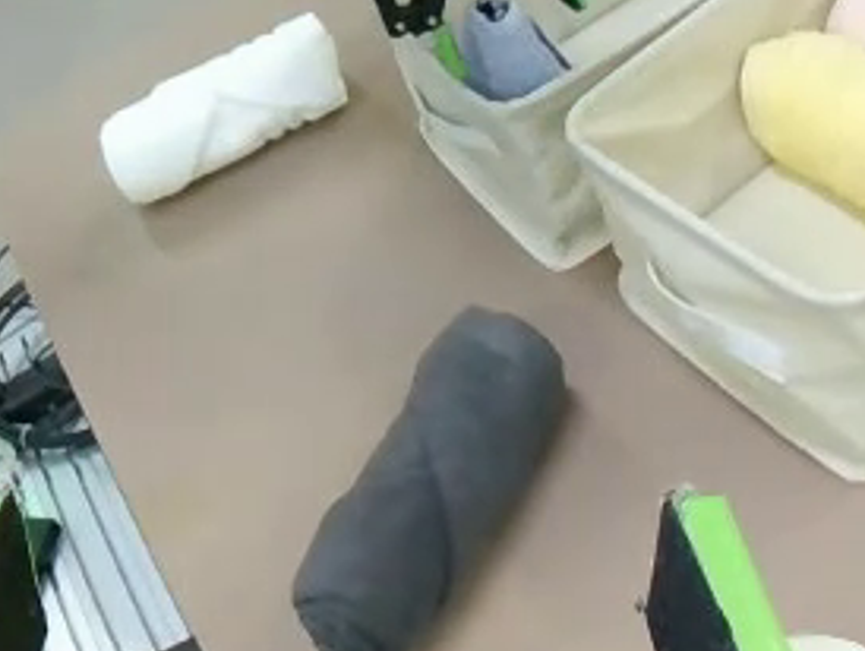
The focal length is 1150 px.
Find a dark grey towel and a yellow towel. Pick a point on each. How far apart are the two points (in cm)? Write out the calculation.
Dark grey towel: pixel (440, 485), depth ≈ 57.6 cm
Yellow towel: pixel (835, 121), depth ≈ 63.0 cm
Gap across the image ≈ 30.9 cm
Depth gap = 63.0 − 57.6 = 5.4 cm
Total distance = √(gap across the image² + depth gap²) = √(30.9² + 5.4²) = 31.4 cm
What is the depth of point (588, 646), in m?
0.55
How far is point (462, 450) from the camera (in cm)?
58.6
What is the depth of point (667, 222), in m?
0.56
